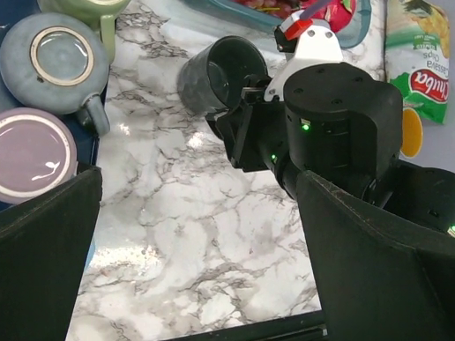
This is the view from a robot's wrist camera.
Q: Would the grey-blue mug at <56, 62> be in the half of this photo touching the neighbouring image if the neighbour went on the left?
A: Yes
Q: If the two vertical halves of the frame changed places, would the grey-blue mug at <56, 62> be found to the right of the centre line?
A: Yes
